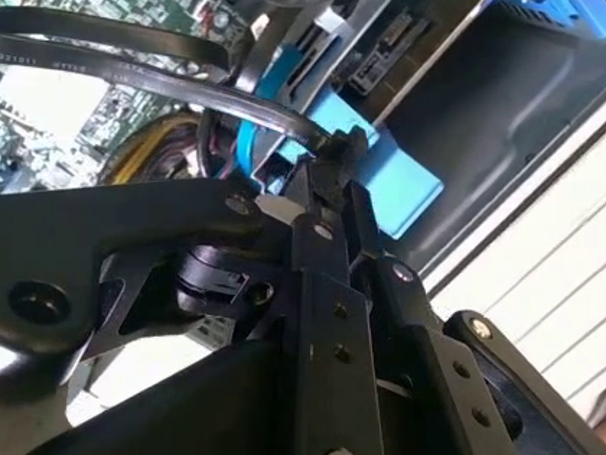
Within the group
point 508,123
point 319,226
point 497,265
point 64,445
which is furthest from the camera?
point 497,265

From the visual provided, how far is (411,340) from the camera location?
0.10 meters

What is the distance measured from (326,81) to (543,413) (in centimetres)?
12.2

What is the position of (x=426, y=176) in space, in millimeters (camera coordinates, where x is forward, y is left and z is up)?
(190, -41, 17)

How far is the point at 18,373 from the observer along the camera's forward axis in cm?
6.4

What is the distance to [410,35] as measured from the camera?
175 mm

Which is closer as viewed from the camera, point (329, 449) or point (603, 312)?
point (329, 449)

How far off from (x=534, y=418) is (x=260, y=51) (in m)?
0.15

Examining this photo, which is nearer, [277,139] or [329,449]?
[329,449]

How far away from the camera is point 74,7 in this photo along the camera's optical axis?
284 millimetres

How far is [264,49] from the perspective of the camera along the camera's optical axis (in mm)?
201

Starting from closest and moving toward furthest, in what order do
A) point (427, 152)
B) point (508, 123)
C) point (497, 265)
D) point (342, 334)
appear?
point (342, 334) → point (508, 123) → point (427, 152) → point (497, 265)

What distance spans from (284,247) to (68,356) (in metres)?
0.05

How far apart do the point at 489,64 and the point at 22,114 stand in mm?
238

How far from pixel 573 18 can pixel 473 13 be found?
0.04m

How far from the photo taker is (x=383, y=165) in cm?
19.0

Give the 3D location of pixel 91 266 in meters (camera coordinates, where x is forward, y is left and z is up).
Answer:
(0.078, 0.029, -0.005)

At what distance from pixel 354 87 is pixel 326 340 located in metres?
0.12

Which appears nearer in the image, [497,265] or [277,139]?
[277,139]

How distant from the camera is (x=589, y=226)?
0.38 metres

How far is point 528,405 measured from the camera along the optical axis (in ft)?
0.33

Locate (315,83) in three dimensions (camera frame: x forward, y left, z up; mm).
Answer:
(189, -4, 48)

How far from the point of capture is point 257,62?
0.20m
